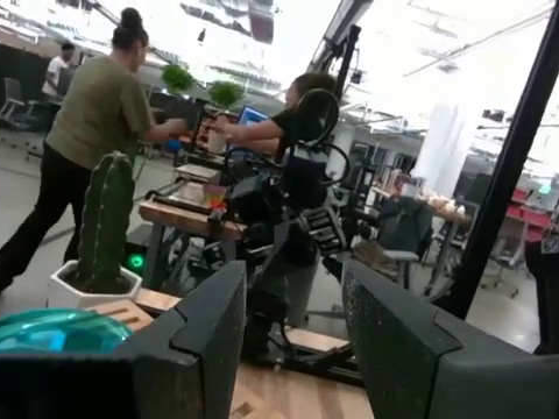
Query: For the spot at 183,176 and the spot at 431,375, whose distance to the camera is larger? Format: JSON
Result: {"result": "spot at 183,176"}
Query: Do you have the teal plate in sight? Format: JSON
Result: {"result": true}
